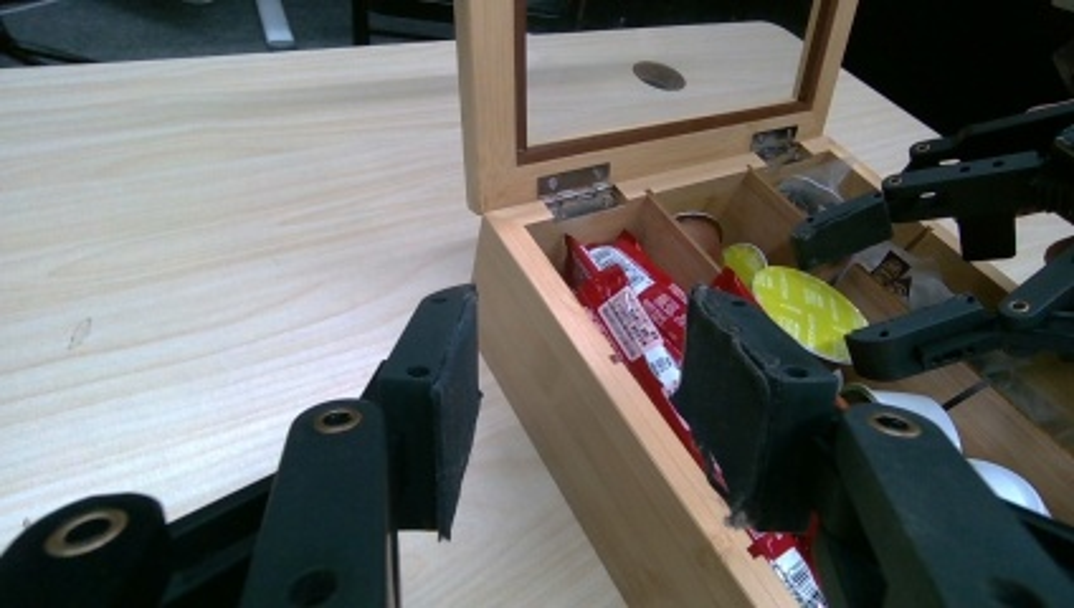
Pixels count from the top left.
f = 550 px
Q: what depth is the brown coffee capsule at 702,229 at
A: 26.7 cm
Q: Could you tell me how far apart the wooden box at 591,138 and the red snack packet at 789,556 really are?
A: 17.6 cm
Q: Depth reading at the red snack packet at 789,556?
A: 16.1 cm
